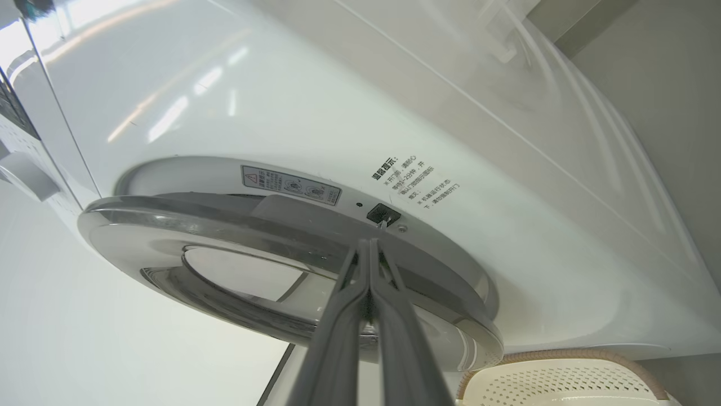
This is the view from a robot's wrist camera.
[INFO] sensor-to-surface at column 53, row 54 distance: 5.9 inches
